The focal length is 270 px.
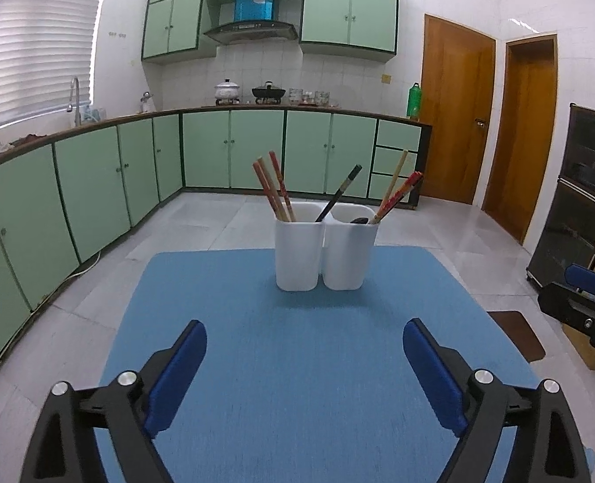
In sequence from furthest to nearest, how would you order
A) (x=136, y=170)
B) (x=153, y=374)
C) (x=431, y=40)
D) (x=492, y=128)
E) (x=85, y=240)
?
1. (x=492, y=128)
2. (x=431, y=40)
3. (x=136, y=170)
4. (x=85, y=240)
5. (x=153, y=374)

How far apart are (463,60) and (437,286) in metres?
2.839

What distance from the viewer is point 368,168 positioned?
2.115m

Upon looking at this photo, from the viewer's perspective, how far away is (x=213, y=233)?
5.456 feet

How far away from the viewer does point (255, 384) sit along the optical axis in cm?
26.8

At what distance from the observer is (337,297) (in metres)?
0.413

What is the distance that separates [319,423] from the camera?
229mm

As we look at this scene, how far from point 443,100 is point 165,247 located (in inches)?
109.46

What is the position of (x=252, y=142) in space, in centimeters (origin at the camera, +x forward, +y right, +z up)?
(210.9, -37.9, 82.0)

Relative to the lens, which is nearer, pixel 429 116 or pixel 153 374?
pixel 153 374

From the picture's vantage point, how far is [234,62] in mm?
2213

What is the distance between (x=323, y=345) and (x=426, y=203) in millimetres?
2525

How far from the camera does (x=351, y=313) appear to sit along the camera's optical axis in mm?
380

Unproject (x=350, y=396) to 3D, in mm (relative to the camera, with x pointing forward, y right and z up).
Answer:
(259, 58, -172)

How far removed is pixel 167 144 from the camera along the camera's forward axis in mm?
1927

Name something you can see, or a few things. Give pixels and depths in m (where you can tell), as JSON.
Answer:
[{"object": "chopsticks", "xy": [273, 189]}, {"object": "white holder", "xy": [316, 251], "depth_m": 0.383}, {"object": "blue mat", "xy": [305, 387], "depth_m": 0.269}]

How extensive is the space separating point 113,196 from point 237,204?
0.998m

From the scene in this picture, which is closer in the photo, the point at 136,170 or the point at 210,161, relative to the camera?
the point at 136,170
